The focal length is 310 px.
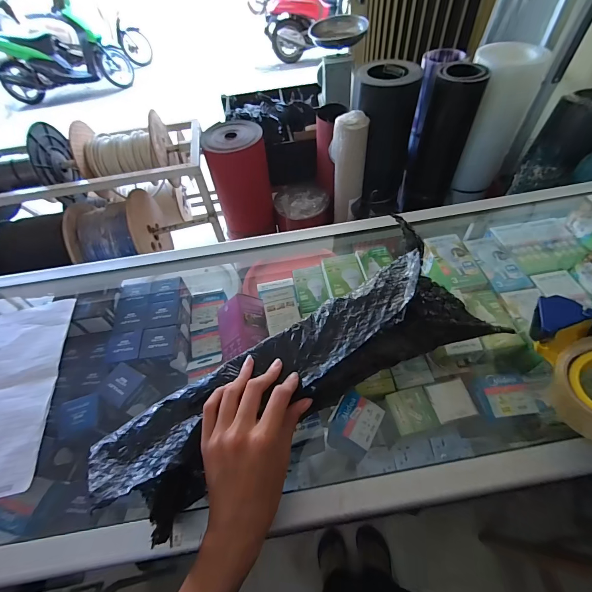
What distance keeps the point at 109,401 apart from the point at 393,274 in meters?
0.418

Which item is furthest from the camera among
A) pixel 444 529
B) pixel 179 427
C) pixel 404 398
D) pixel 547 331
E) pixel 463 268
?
pixel 444 529

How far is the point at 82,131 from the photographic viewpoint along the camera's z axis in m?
1.095

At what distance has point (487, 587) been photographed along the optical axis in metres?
1.078

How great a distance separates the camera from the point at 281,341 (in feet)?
1.056

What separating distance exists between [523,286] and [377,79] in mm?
951

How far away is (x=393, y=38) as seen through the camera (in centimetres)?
191.6

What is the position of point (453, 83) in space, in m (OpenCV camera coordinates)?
(0.523, -0.704, 1.024)

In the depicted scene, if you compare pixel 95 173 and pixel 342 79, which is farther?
pixel 342 79

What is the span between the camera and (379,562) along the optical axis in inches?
42.26

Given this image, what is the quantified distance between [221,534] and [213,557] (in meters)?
0.018

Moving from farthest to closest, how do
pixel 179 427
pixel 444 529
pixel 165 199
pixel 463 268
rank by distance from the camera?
pixel 165 199 > pixel 444 529 > pixel 463 268 > pixel 179 427

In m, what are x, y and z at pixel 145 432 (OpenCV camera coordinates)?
(-0.133, 0.120, 0.272)

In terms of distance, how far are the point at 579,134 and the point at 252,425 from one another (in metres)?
1.240

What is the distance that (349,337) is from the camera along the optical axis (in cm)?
31.0

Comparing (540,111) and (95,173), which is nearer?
(95,173)

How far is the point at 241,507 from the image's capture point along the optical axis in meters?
0.232

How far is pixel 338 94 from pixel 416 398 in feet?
4.973

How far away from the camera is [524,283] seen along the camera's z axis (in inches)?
19.79

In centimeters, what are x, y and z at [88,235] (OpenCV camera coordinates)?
(-74.5, -21.8, 111.2)

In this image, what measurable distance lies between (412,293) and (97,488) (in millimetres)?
316

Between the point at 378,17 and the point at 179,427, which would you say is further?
the point at 378,17

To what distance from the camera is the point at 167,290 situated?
21.34 inches
